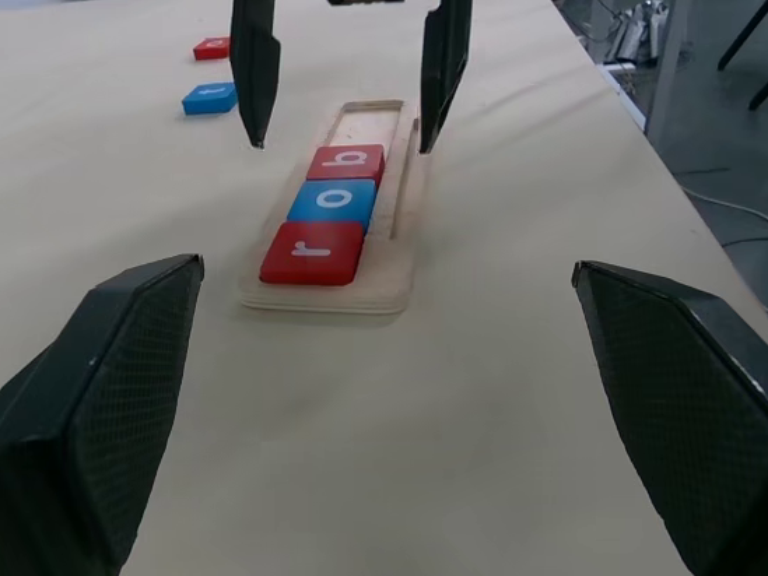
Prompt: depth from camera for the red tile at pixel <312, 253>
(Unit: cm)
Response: 20.9 cm

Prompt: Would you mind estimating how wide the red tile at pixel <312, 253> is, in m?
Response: 0.036 m

